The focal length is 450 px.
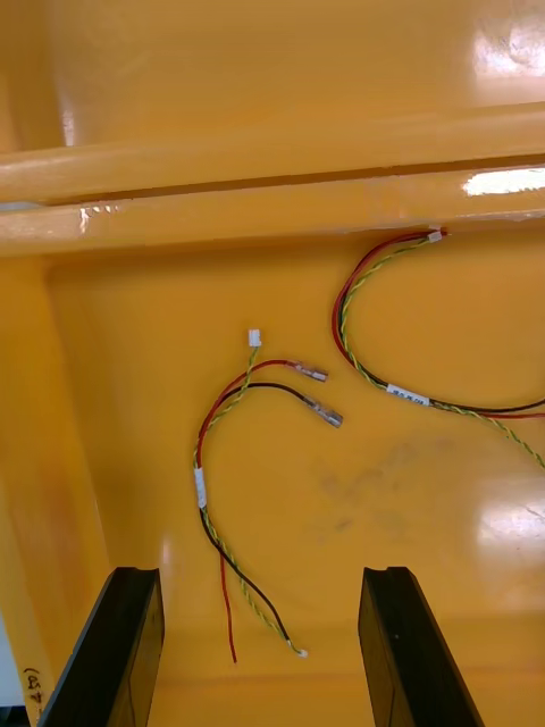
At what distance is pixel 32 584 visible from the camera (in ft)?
0.628

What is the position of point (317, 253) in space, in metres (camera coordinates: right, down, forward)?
(0.026, -0.052, 0.212)

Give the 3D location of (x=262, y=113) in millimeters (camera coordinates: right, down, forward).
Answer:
(0, -109, 193)

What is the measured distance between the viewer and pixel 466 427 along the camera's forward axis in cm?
23.4

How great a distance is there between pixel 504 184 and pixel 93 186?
0.132 meters

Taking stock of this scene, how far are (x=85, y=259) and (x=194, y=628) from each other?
22.8 centimetres

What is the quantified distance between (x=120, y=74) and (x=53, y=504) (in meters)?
0.197

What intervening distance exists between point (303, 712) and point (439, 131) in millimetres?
309

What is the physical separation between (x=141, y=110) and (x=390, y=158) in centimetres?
11.6

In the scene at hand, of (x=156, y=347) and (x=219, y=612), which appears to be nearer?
(x=156, y=347)

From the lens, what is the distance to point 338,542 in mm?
256

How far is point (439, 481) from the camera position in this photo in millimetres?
244

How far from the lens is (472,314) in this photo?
21.8 centimetres

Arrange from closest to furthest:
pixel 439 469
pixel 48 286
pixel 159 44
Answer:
pixel 159 44, pixel 48 286, pixel 439 469

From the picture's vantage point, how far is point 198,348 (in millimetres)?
227

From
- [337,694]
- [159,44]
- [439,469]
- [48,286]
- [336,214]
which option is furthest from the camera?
[337,694]

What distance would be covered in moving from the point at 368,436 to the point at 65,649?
0.182 m

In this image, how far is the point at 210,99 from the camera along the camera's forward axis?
0.631ft

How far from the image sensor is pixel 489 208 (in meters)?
0.143

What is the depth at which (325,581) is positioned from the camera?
0.264 metres

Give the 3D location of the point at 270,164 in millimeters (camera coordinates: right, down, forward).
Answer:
(3, -63, 142)

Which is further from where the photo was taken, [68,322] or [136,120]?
[68,322]

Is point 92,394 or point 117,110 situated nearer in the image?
point 117,110
